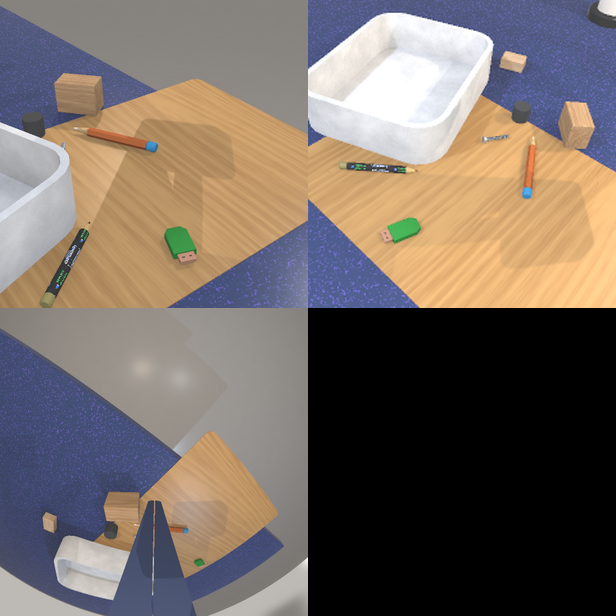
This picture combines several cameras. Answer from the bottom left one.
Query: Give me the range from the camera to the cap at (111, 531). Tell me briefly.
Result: The depth is 285 millimeters.
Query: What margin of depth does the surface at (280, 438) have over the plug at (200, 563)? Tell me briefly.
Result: The gap is 723 millimeters.
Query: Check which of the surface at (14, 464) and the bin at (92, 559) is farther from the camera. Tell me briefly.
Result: The bin at (92, 559) is deeper.
